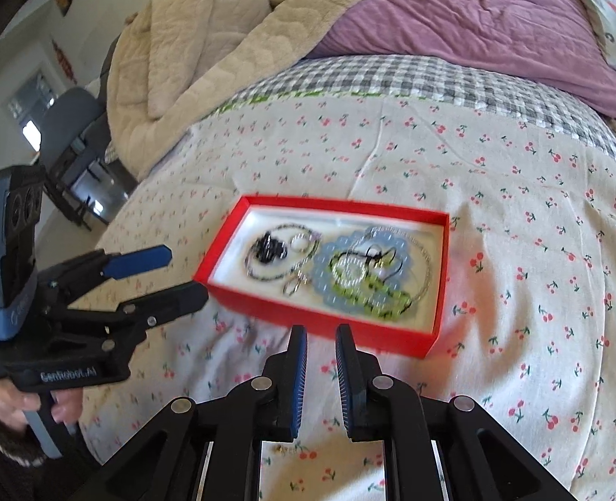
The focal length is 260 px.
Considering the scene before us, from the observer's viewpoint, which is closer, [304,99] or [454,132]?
[454,132]

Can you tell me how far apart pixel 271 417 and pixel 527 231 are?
0.829 ft

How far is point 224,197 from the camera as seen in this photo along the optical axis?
32.4cm

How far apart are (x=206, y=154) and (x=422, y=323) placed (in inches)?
17.32

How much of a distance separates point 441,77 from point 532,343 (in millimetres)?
387

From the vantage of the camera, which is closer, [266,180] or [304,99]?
[266,180]

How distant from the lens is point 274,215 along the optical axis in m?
0.231

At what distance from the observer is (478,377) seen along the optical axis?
0.428 ft

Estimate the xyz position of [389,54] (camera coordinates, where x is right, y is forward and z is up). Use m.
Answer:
(0.161, 0.421, 0.411)

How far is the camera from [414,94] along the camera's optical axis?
300 mm

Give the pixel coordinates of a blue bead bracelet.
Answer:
(354, 273)

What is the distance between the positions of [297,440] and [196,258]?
0.209 metres

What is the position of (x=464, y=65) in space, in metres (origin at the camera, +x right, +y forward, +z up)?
(0.295, 0.354, 0.366)

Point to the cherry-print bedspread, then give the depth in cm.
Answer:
[535, 229], 18.0 cm

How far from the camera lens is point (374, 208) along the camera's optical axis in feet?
0.626

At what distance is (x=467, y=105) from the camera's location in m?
0.265

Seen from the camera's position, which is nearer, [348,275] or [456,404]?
[456,404]

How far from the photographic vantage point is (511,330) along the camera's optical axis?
14.2cm

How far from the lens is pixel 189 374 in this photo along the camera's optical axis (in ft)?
0.677
